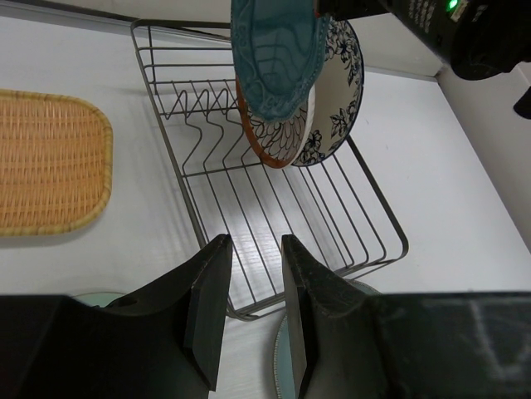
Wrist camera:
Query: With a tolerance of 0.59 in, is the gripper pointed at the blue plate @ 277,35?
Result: no
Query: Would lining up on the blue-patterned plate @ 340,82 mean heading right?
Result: yes
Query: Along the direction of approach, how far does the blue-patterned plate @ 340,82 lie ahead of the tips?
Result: ~11.9 in
